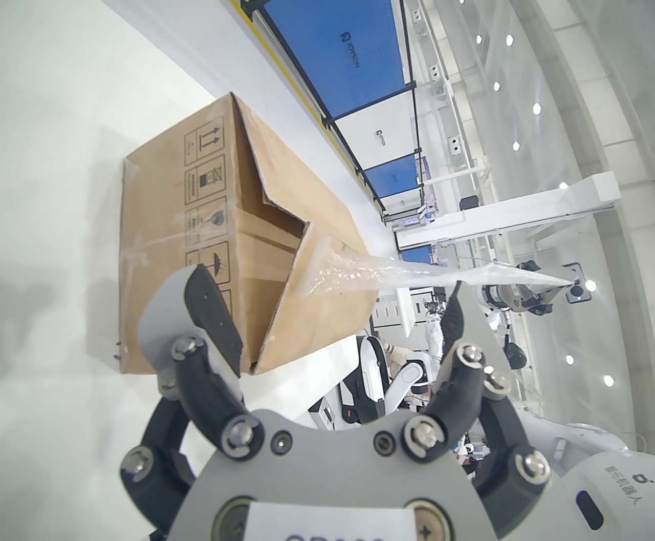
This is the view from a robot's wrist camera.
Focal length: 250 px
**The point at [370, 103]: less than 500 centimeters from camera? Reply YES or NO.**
YES.

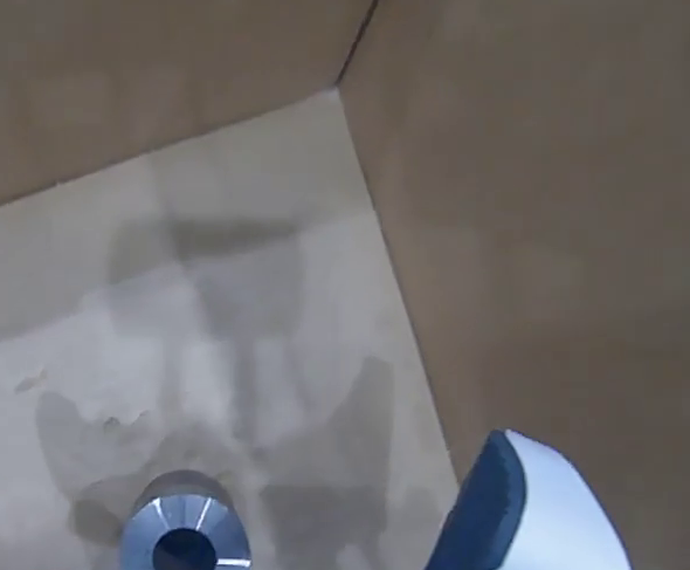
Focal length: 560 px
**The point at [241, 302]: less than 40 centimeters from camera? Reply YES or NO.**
YES.

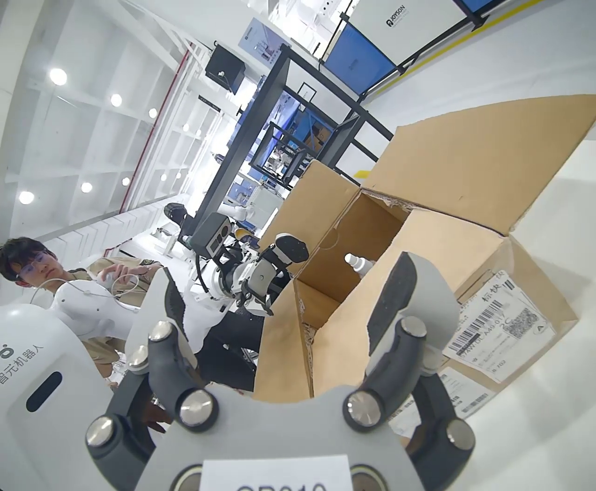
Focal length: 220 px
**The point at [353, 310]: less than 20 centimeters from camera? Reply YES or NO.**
NO.

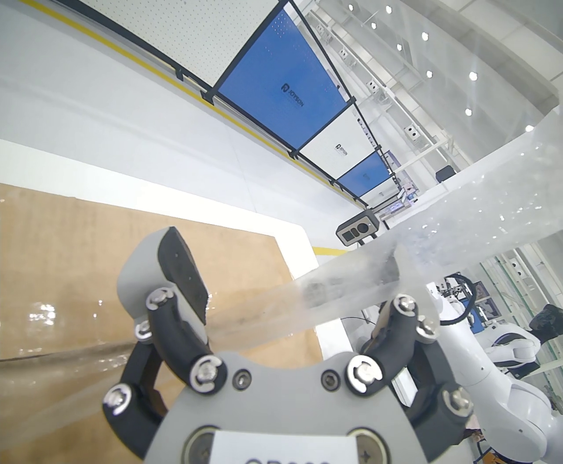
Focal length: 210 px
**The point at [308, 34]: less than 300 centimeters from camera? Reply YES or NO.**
YES.

